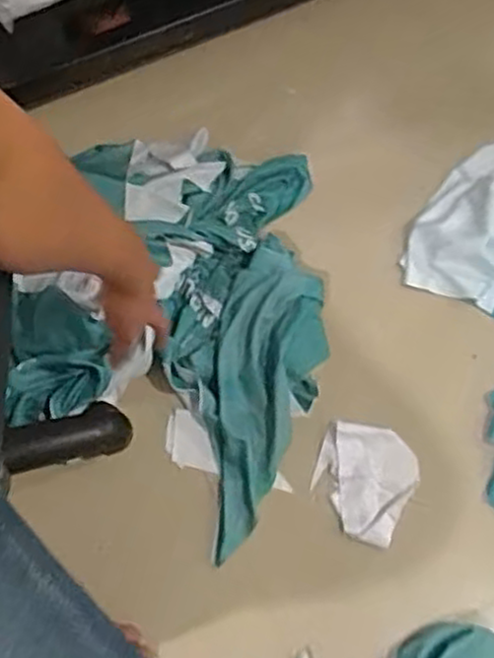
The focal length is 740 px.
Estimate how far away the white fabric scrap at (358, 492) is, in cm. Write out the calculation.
Edges: (392, 430), (344, 533)
Actual span ≈ 13.5 cm
Span in the image = √((392 − 344)² + (533 − 430)²) = 114 px
Distance = focal length × actual span ÷ span in the image = 740 × 13.5 ÷ 114 = 87.6 cm
